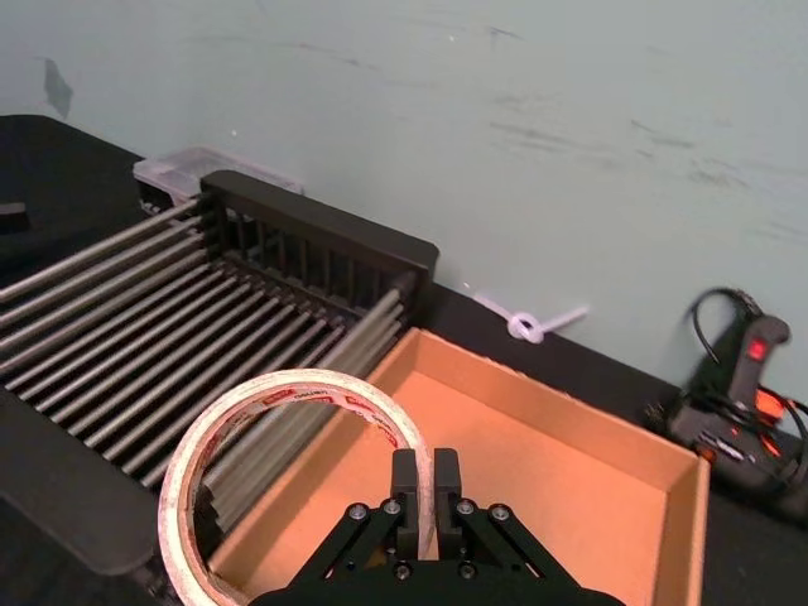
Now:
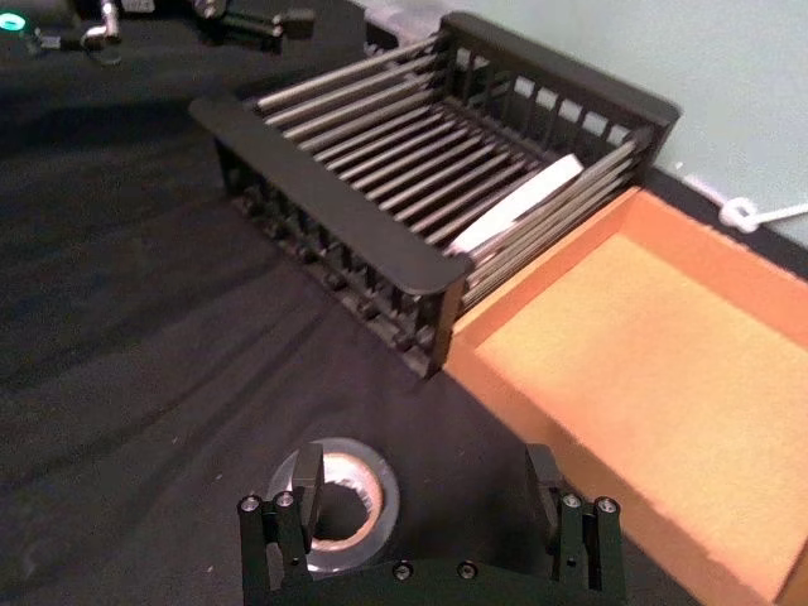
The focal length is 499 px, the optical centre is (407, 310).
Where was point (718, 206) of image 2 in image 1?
[506, 320]
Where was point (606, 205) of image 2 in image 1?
[387, 354]
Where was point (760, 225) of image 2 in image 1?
[546, 334]
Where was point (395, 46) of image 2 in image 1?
[169, 204]
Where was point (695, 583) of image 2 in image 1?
out of view
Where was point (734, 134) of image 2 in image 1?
[501, 255]
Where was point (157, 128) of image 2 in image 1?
out of view
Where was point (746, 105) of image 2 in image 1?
[503, 230]
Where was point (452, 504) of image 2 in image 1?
out of view
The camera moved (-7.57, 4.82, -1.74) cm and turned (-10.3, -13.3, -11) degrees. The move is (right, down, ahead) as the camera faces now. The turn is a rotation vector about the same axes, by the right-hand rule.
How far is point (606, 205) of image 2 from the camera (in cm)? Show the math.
In image 1: (387, 354)
Lens distortion: small
With the camera's turn undone = (387, 354) rotated by (10.3, 13.3, 11) degrees = (504, 271)
Disparity in x = 504 - 606 = -102 px
Pixels from centre = 504 - 407 = 97 px
Depth = (focal length × move right - pixels from centre × move ahead) / disparity = (499 × (-7.57) - 97 × (-1.74)) / (-102) = (-3777.43 - (-168.78)) / (-102) = -3608.65 / (-102) = 35.4 cm
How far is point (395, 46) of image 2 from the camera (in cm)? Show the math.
In image 1: (169, 204)
Lens distortion: small
With the camera's turn undone = (169, 204) rotated by (10.3, 13.3, 11) degrees = (321, 85)
Disparity in x = 321 - 395 = -74 px
Pixels from centre = 321 - 407 = -86 px
Depth = (focal length × move right - pixels from centre × move ahead) / disparity = (499 × (-7.57) - (-86) × (-1.74)) / (-74) = (-3777.43 - 149.64) / (-74) = -3927.07 / (-74) = 53.1 cm
